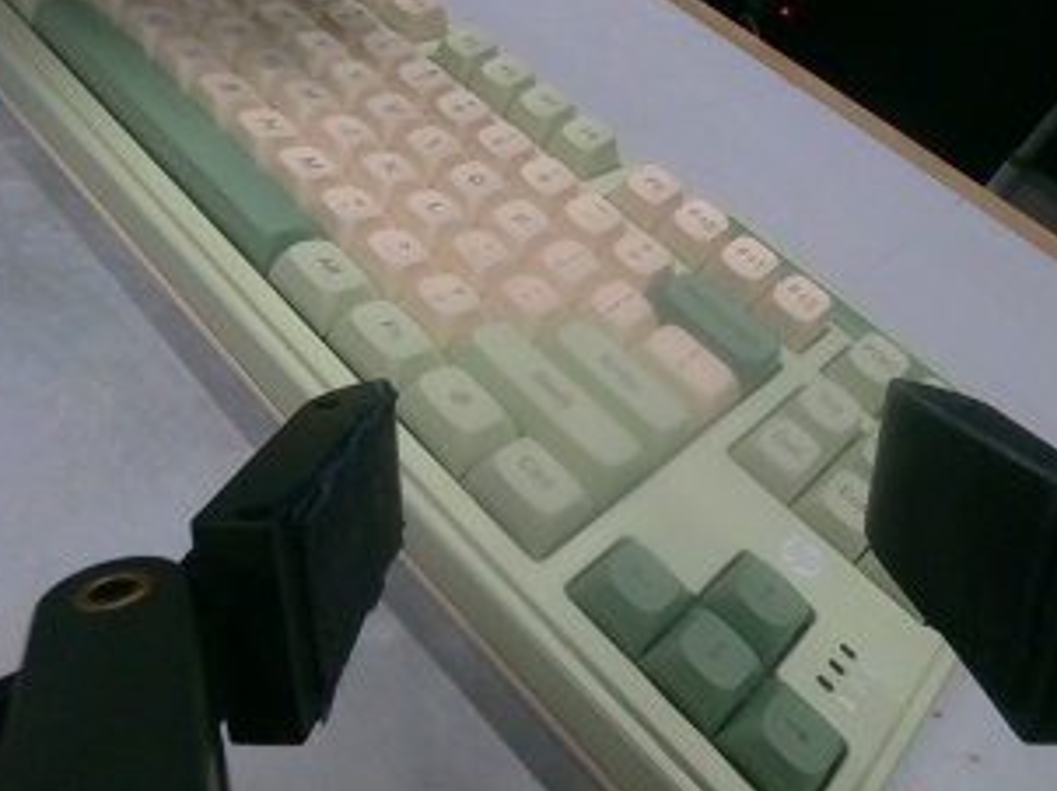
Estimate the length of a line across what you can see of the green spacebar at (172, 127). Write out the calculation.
True size: about 1.8 cm
Endpoints: (147, 153), (194, 106)
Size in pixels = sqrt((194 - 147)^2 + (153 - 106)^2) = 66 px
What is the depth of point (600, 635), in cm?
14.2
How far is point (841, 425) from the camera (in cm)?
18.6
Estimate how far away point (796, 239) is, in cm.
31.8
